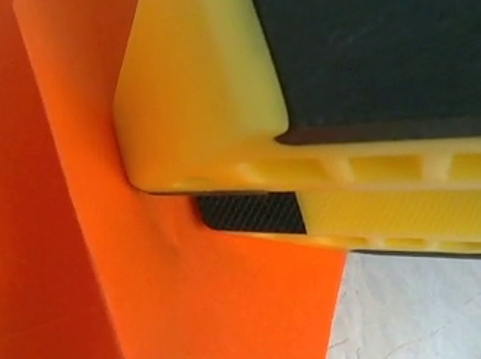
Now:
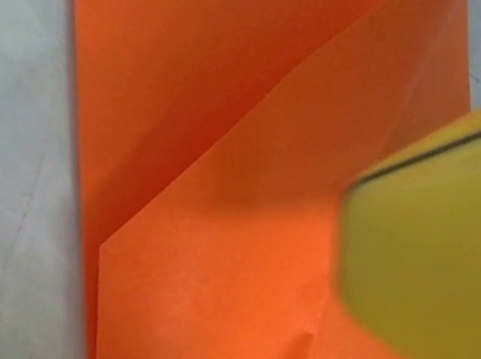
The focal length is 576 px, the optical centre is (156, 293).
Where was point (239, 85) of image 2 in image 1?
[7, 20]
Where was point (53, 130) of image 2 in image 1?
out of view
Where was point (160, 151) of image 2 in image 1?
out of view
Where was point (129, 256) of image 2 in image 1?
out of view
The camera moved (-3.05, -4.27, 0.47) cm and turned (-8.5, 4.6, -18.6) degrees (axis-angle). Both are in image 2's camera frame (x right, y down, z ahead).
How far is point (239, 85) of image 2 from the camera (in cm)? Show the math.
Same point in image 1: (7, 20)
Lens distortion: small
Corrected for the turn = (7, 20) rotated by (8.5, -4.6, 18.6) degrees = (62, -145)
Parallax in y = -145 - 85 = -230 px
Pixels from centre = -145 - 293 = -438 px
Depth = (focal length · move down - pixels from centre · move ahead) / parallax = (576 · (-4.27) - (-438) · 0.47) / (-230) = (-2459.52 - (-205.86)) / (-230) = -2253.66 / (-230) = 9.8 cm
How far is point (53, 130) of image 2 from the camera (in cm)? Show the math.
Same point in image 1: out of view, so can't triangulate
Estimated depth ≈ 8.2 cm
